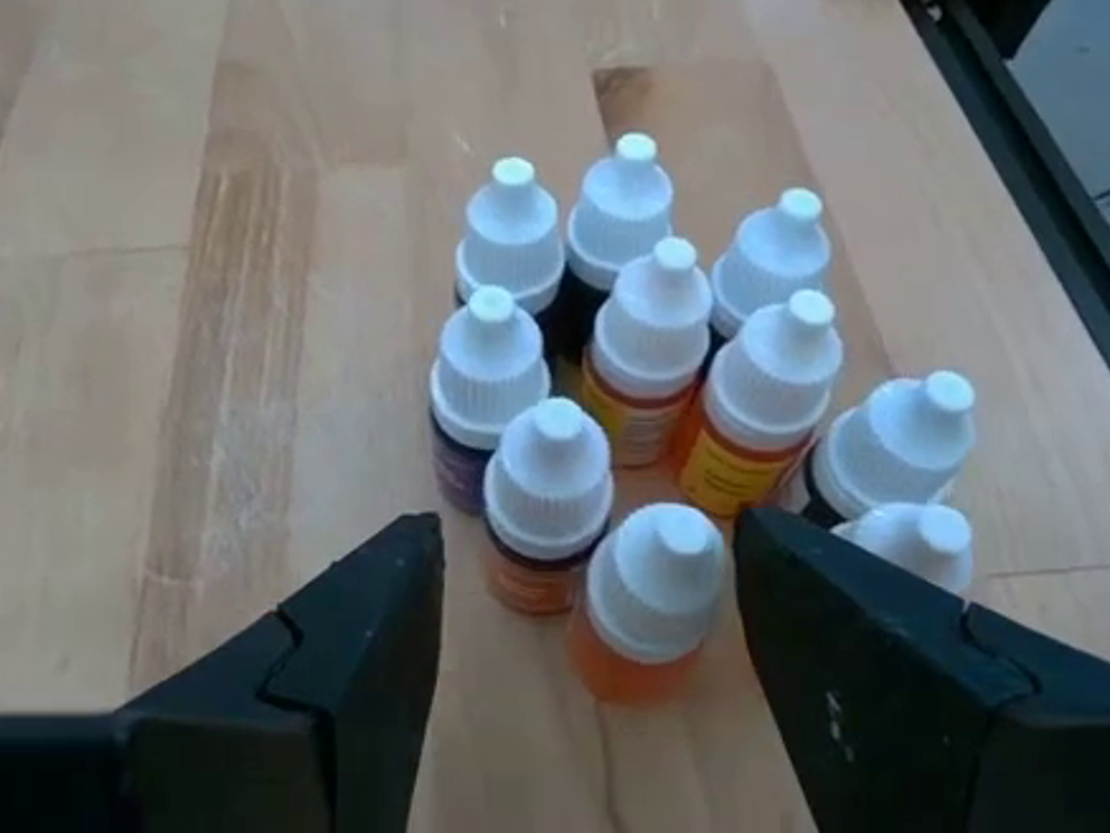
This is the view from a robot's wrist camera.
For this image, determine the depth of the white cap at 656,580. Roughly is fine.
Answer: 0.09 meters
